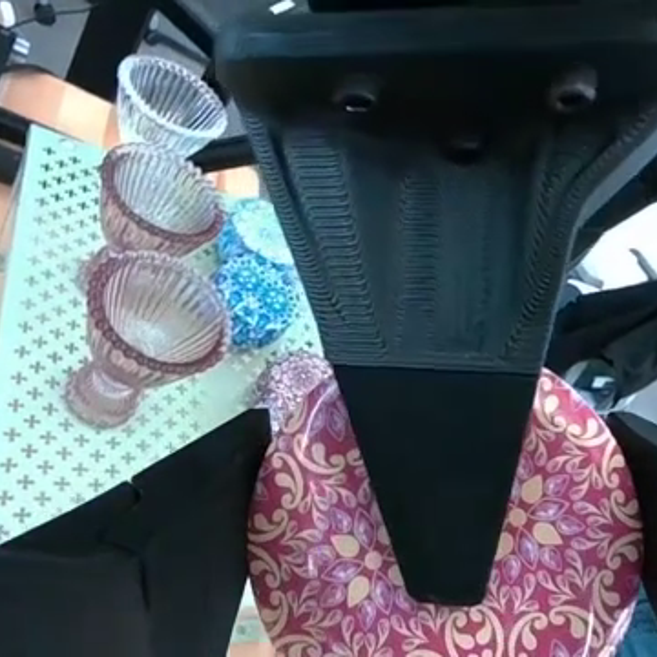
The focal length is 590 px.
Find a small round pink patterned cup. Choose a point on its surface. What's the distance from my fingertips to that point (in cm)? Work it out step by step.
Where the fingertips would meet: pixel (436, 438), depth ≈ 11.0 cm
Small round pink patterned cup: pixel (159, 327), depth ≈ 27.9 cm
Forward = object depth - fingertip depth = 27.9 - 11.0 = 16.9 cm
Right of the fingertips ≈ -11.5 cm
Down from the fingertips ≈ -2.2 cm
Total distance = sqrt(forward^2 + right^2 + down^2) = sqrt(16.9^2 + (-11.5)^2 + (-2.2)^2) = 20.6 cm
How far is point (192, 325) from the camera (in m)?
0.288
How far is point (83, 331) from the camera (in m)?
0.342
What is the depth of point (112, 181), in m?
0.301
